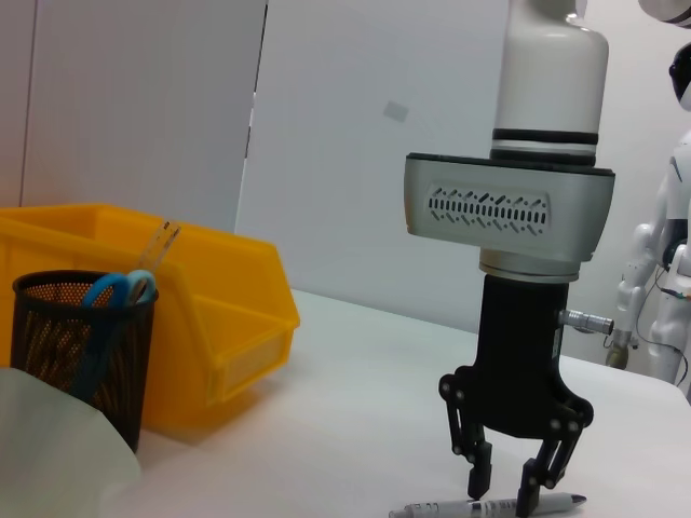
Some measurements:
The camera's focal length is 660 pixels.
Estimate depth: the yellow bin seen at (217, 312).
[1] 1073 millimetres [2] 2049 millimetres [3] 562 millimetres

3

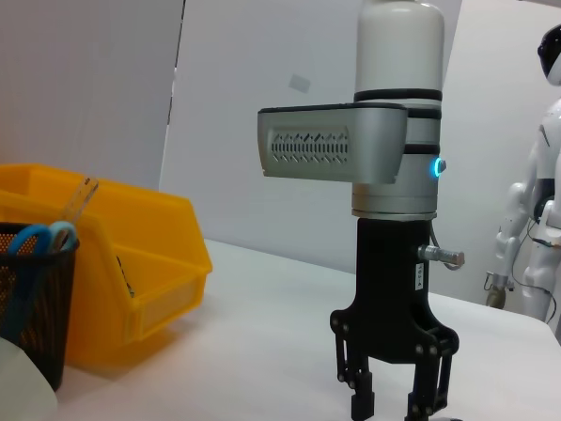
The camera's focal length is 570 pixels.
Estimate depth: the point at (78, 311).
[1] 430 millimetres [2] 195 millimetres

1

